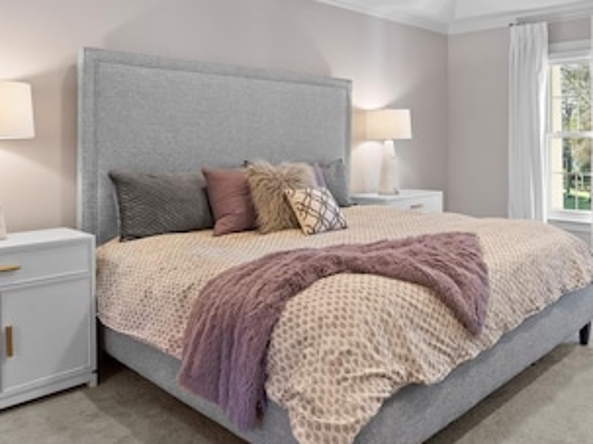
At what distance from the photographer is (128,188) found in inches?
134

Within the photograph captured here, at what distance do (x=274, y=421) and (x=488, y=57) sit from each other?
4551mm

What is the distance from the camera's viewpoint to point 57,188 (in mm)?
3576

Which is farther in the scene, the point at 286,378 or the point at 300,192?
the point at 300,192

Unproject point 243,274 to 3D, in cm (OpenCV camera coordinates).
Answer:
(-17, 18, 225)

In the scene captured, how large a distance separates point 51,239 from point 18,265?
178 millimetres

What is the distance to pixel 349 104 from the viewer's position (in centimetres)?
476

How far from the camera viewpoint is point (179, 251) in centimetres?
290

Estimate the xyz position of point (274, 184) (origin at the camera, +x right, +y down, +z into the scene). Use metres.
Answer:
(-0.10, -0.24, 3.47)

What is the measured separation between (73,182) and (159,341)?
4.81 feet

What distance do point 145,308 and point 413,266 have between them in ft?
4.08

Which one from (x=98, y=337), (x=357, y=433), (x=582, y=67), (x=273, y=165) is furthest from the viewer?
(x=582, y=67)

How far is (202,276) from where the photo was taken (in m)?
2.45

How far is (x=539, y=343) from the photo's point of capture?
8.90ft

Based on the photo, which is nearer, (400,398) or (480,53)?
(400,398)

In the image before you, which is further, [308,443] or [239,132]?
[239,132]

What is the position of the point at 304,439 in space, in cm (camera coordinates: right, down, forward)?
(5, 62, 177)

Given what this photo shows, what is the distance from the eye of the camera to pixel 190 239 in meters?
3.21

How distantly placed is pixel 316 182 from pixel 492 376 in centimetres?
177

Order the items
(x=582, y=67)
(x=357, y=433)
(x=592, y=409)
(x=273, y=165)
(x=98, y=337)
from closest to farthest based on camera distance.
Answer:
1. (x=357, y=433)
2. (x=592, y=409)
3. (x=98, y=337)
4. (x=273, y=165)
5. (x=582, y=67)

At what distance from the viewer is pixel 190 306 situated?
2416 millimetres

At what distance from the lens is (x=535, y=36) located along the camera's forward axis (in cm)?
481

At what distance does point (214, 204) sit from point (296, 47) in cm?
169
